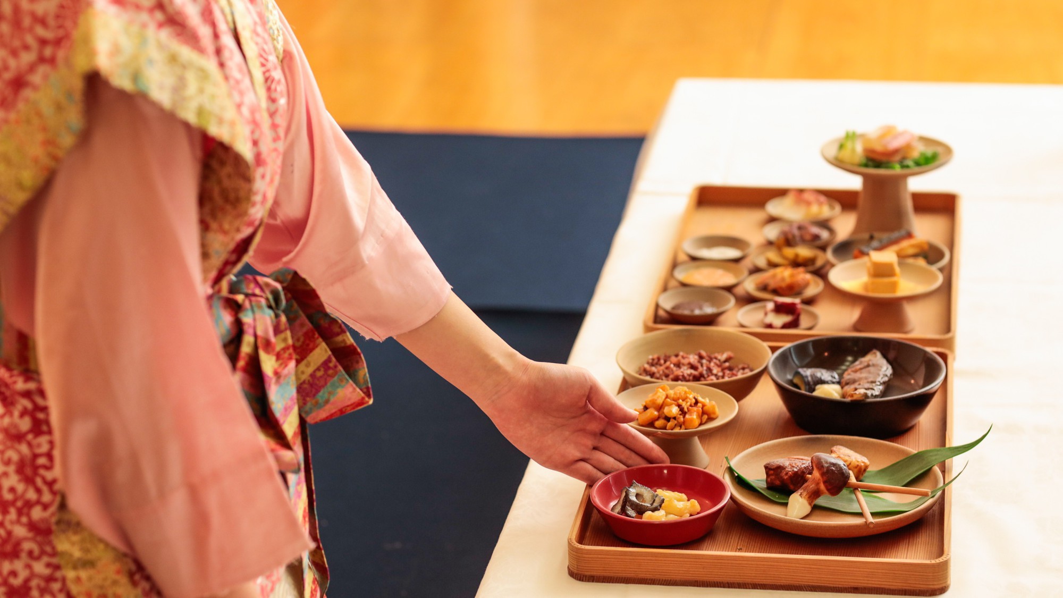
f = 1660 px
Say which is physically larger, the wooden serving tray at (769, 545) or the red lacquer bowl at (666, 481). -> The wooden serving tray
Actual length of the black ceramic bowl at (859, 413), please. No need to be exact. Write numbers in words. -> Seventeen centimetres
